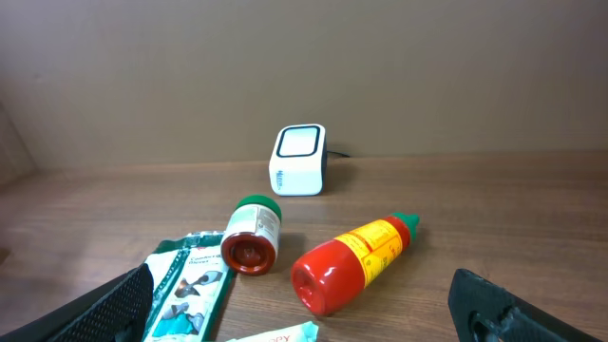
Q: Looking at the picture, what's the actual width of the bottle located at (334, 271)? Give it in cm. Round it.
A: Best guess: 5 cm.
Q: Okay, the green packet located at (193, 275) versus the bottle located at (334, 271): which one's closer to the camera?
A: Looks like the bottle.
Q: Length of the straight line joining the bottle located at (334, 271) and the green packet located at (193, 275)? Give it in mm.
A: I get 178 mm.
